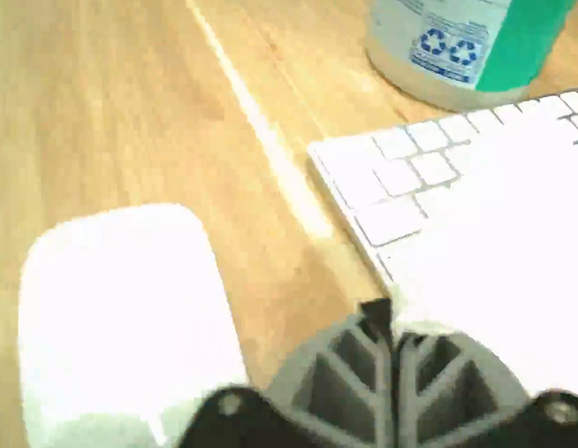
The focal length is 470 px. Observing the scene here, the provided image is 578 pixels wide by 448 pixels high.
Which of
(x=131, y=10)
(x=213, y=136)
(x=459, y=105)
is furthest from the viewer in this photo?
(x=131, y=10)

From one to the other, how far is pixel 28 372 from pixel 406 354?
0.098 metres

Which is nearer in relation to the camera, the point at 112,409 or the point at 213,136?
the point at 112,409

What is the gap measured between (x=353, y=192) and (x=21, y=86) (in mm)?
166

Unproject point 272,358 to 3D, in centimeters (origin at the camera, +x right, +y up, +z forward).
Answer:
(-0.6, -4.2, 15.1)

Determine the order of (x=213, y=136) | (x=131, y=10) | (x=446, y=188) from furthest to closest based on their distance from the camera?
(x=131, y=10) > (x=213, y=136) > (x=446, y=188)

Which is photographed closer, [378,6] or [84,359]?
[84,359]

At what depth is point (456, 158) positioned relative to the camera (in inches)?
7.95

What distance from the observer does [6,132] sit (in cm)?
20.5

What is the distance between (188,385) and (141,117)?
5.18 inches

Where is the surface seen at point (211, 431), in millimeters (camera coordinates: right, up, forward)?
(-13, -33, 77)

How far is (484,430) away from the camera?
0.069 metres

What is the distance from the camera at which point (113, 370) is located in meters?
0.128

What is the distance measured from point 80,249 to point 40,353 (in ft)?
0.125

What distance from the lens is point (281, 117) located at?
22.4 cm

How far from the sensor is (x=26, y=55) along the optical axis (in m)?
0.240

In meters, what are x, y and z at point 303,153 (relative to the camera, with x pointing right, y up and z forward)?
(0.005, 0.031, 0.210)

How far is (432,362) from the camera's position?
99 mm

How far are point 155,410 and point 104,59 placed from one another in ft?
0.607

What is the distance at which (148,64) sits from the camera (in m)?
0.241

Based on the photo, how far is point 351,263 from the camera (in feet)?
0.572

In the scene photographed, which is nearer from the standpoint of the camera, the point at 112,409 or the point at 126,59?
the point at 112,409

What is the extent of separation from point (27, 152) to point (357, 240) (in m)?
0.139
